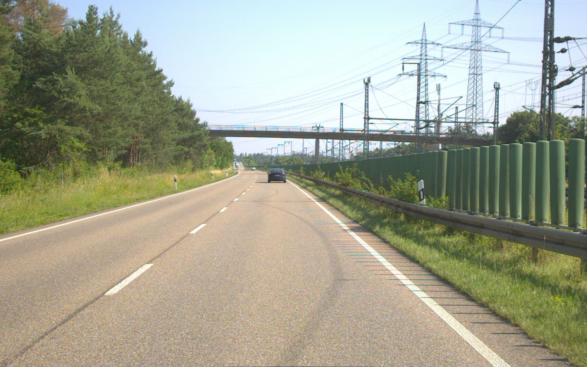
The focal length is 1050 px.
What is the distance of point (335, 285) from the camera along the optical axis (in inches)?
538

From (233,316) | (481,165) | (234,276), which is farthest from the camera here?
(481,165)

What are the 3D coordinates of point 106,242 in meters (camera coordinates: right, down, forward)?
(-3.69, 1.25, 20.87)

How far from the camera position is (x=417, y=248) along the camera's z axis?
18449 mm

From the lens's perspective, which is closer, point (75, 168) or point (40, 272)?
point (40, 272)

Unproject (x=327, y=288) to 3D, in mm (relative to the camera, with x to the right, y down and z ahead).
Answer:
(456, 1372, 13271)

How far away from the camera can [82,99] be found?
58.8 metres

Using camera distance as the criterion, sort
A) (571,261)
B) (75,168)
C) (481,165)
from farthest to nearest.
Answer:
(75,168)
(481,165)
(571,261)

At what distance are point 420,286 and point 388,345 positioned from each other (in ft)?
14.6

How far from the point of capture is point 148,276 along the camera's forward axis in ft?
47.7

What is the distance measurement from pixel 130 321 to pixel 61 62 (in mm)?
55797

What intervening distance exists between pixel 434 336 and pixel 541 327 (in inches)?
43.4

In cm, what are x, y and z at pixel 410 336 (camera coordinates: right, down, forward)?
(109, 143, 961)

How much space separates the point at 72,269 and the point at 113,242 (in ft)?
17.8

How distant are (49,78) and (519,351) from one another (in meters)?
56.1

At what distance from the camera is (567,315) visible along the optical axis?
10310mm

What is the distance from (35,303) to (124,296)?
1074mm

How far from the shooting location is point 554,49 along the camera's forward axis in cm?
4787

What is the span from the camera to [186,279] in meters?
14.2

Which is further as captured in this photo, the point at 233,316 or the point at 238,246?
the point at 238,246

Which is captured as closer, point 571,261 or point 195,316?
point 195,316

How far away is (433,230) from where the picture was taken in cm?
2299

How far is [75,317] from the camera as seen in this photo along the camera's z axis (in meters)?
10.7
